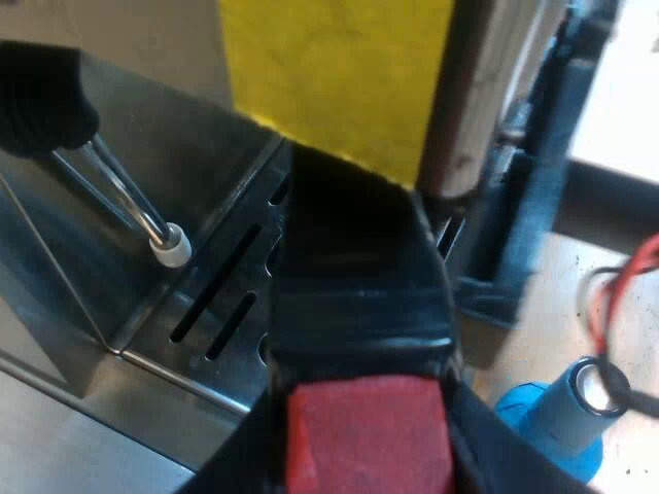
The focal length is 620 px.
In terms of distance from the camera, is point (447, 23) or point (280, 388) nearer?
point (447, 23)

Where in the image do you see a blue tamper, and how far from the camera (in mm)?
(556,425), 249 mm

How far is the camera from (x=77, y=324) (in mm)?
223

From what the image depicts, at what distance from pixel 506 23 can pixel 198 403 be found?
0.663 feet

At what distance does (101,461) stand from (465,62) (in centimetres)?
21.2

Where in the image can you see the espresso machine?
(62, 349)

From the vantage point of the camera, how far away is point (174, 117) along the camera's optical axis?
221 mm

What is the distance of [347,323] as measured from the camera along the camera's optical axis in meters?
0.086

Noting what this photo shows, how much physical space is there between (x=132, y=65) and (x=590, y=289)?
31.1 cm

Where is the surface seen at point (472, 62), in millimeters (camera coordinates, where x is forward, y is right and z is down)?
(63, 14, -20)

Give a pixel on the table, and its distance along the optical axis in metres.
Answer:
[560,273], 0.349 metres

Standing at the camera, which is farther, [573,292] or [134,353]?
[573,292]

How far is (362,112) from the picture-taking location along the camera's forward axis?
0.072 m

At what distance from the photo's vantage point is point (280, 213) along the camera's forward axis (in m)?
0.284

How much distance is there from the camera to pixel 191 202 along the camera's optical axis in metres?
0.258

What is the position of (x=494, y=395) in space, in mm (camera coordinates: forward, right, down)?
(304, 76, 65)

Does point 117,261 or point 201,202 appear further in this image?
point 201,202

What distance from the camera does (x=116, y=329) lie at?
24.5cm

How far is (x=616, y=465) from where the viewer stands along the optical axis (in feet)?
0.950

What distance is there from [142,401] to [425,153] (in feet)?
0.641
